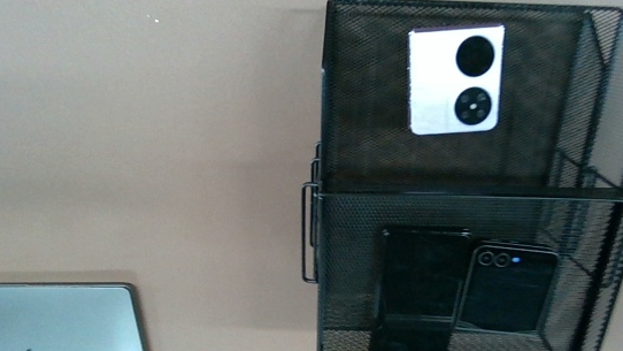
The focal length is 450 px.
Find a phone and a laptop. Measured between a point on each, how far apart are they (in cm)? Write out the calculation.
Phone: at (510, 279), depth ~ 36.8 cm
Laptop: at (45, 350), depth ~ 57.1 cm
Gap in the image plane ~ 53.3 cm
Depth gap = 57.1 - 36.8 = 20.3 cm
Straight-line distance = sqrt(gap in the image plane**2 + depth gap**2) = sqrt(53.3**2 + 20.3**2) = 57.0 cm
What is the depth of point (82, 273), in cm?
53.4
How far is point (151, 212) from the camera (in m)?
0.503
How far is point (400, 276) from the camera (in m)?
0.371
